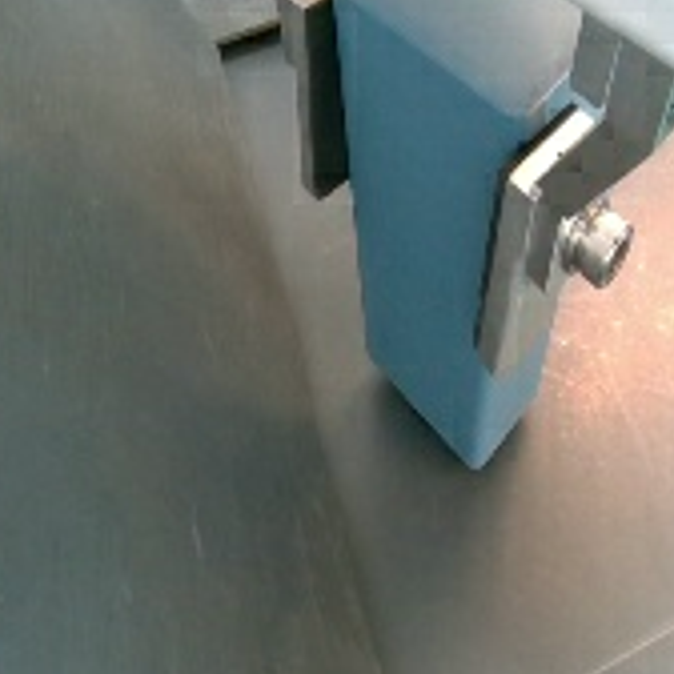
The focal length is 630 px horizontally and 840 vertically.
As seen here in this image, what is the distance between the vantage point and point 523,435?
0.20 meters

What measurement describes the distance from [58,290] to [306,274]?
0.338 ft

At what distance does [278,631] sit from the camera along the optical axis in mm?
146

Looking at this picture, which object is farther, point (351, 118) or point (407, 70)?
point (351, 118)

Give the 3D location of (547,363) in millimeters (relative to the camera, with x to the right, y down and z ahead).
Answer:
(72, 7, 210)

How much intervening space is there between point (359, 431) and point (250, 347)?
41mm

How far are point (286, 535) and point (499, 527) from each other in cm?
6.5

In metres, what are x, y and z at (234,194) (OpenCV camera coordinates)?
(-0.038, -0.040, 0.239)

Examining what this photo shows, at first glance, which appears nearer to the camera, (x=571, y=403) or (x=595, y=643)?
(x=595, y=643)

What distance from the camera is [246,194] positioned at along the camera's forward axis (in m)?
0.25

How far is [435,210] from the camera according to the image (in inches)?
5.70

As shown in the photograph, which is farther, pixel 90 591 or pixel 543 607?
pixel 543 607

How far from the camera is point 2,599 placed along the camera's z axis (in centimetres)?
10.9

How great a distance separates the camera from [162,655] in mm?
123

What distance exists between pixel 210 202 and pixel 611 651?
0.546 feet

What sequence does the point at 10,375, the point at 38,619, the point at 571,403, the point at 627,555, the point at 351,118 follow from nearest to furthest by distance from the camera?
the point at 38,619 → the point at 10,375 → the point at 351,118 → the point at 627,555 → the point at 571,403

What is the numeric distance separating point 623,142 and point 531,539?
10.8cm

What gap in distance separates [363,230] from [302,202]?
0.09 metres

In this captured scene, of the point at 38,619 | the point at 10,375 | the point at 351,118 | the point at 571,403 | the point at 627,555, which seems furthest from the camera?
the point at 571,403

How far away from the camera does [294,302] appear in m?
0.24

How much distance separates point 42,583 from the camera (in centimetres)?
11.5

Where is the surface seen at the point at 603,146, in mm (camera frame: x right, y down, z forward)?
(44, -24, 102)

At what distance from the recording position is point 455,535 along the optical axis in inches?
7.31
